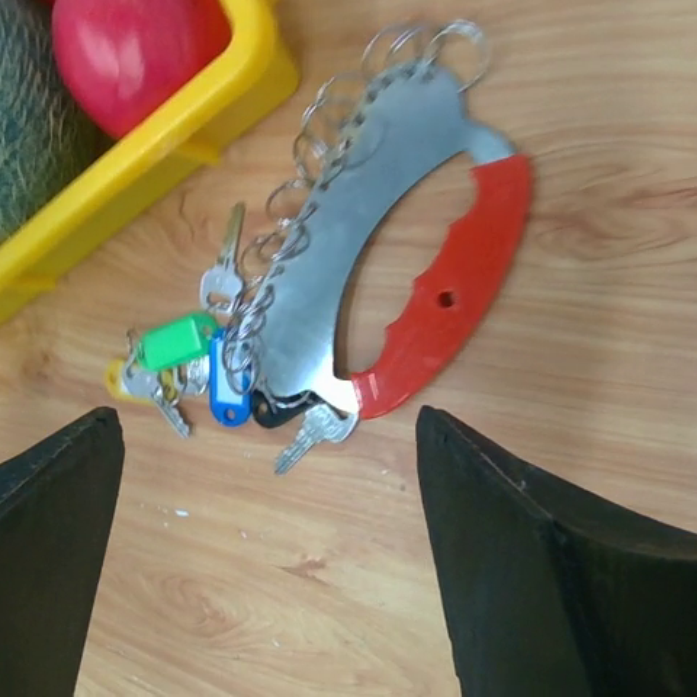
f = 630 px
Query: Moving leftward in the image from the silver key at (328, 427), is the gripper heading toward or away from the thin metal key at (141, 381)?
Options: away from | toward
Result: toward
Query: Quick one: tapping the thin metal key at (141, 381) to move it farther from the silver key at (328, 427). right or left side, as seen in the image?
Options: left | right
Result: right
